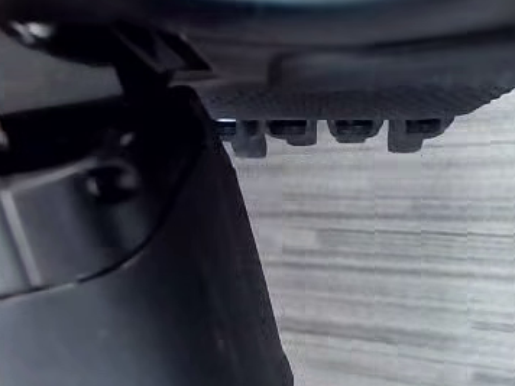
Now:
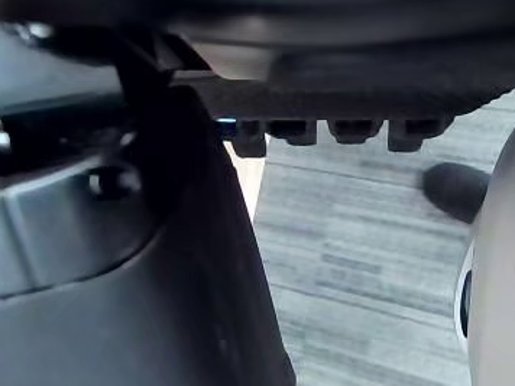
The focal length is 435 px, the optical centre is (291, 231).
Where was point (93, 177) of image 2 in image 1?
on the gripper
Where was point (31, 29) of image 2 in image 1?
moved
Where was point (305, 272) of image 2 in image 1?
hidden
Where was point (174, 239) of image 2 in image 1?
on the gripper
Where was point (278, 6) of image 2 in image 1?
on the gripper
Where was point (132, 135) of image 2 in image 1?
on the gripper
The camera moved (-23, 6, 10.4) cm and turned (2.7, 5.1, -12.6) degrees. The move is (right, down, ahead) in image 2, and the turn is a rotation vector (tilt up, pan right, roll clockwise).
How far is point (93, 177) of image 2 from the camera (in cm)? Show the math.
Match in image 1: it moves with the camera, so can't triangulate
Estimated depth ~ 4.2 cm
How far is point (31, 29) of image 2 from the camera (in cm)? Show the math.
Match in image 1: it moved, so can't triangulate
Estimated depth ~ 4.7 cm
